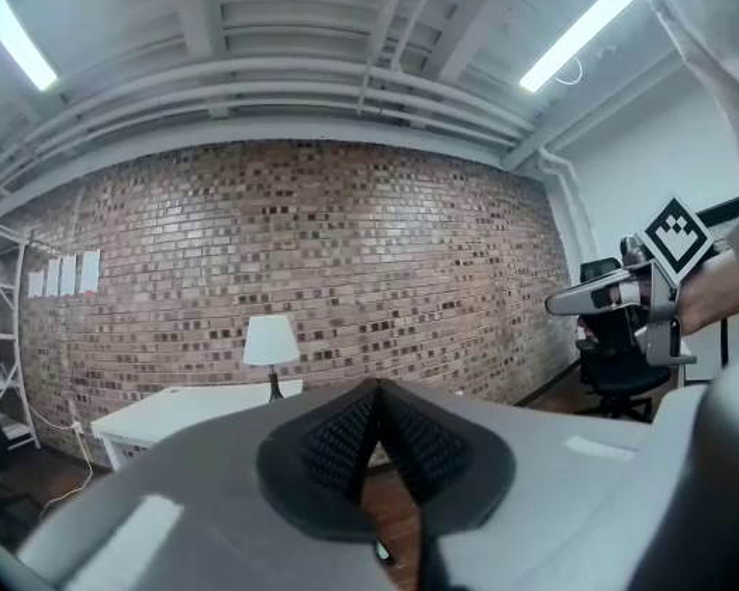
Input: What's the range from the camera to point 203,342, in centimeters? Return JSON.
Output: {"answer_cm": 101.7}
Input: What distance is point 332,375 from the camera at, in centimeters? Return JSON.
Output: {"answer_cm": 119.7}
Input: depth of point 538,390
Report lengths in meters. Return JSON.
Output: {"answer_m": 1.636}
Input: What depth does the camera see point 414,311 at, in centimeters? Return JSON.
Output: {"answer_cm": 137.3}
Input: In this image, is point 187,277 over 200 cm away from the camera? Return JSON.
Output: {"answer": false}
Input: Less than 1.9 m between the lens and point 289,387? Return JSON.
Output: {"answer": true}
